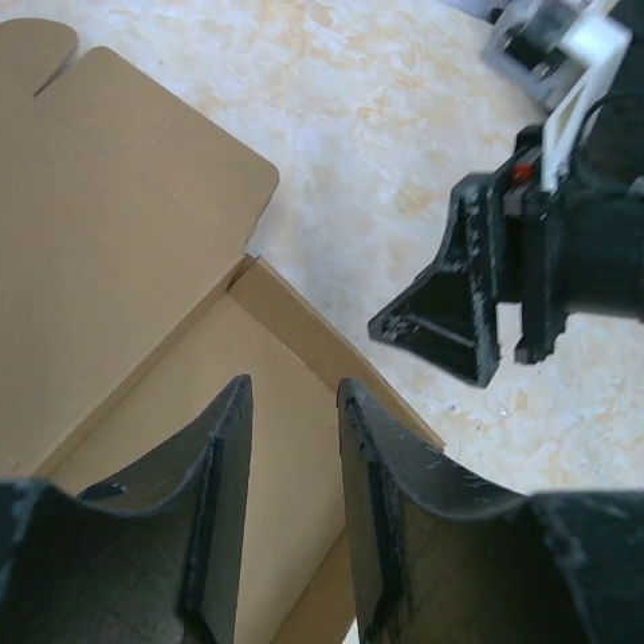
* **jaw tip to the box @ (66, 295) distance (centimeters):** 19
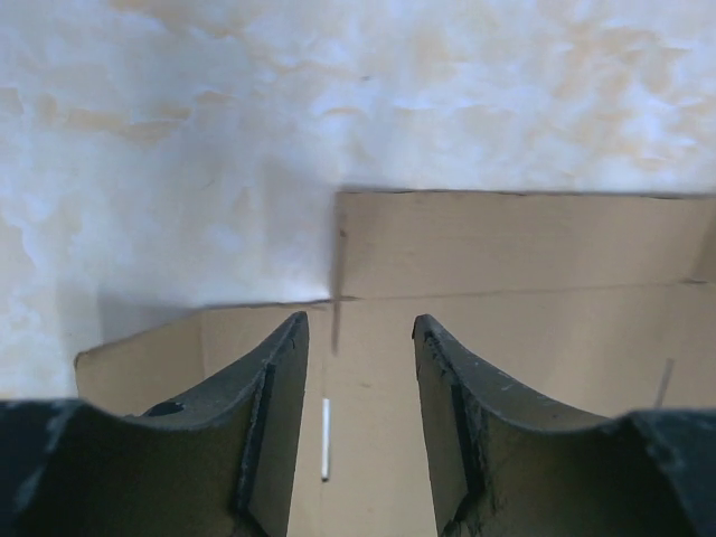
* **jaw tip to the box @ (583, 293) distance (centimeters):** 19
